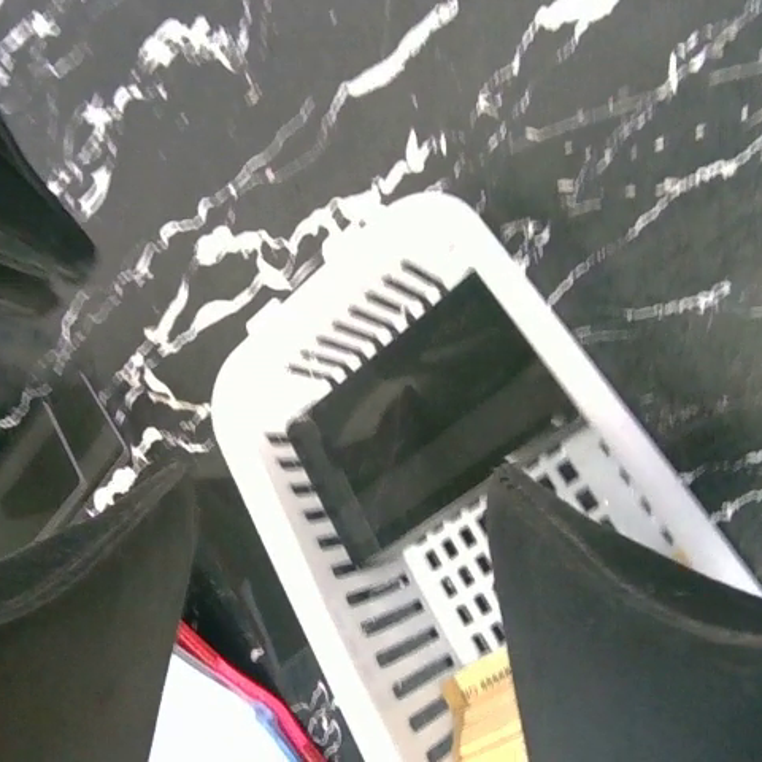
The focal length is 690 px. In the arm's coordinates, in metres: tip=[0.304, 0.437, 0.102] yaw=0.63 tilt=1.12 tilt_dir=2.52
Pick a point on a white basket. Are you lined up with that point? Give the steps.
White basket: pixel (400, 618)
Spot straight below the gripper: (457, 479)
Offset right in the image ~ -0.027 m
Offset up in the image ~ -0.044 m
Image right, in the arm's axes = (cos(yaw), sin(yaw)) = (cos(0.63), sin(0.63)) = (0.808, 0.589)
Image up, in the arm's axes = (-sin(yaw), cos(yaw)) = (-0.589, 0.808)
Move = offset right * image right + offset up * image up = -0.027 * (0.808, 0.589) + (-0.044) * (-0.589, 0.808) = (0.004, -0.051) m
Target = tip + move = (0.304, 0.437) + (0.004, -0.051) = (0.308, 0.386) m
Length of the move = sqrt(0.004**2 + (-0.051)**2) = 0.051 m
Lined up (within 0.02 m)? 0.051 >= 0.02, so no
